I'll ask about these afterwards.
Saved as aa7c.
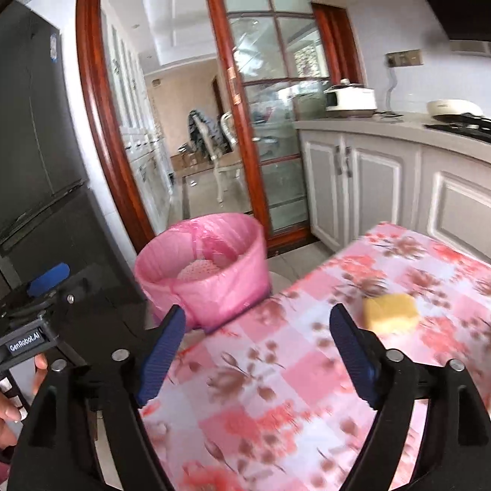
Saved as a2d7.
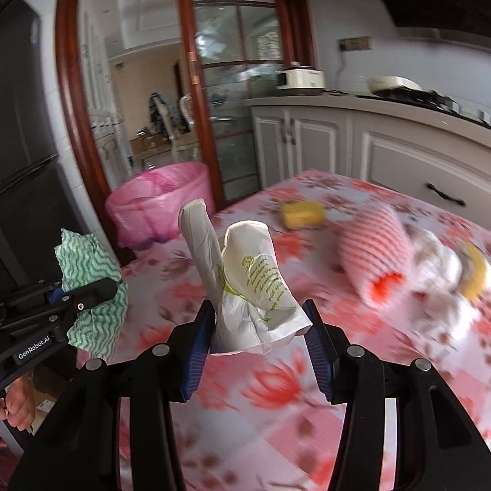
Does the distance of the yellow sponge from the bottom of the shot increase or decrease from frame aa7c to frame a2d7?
Increase.

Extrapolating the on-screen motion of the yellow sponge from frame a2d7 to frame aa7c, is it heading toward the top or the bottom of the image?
The bottom.

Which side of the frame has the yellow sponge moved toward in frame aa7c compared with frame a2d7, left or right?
Right.

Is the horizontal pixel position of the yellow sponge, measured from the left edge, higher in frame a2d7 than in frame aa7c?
No.

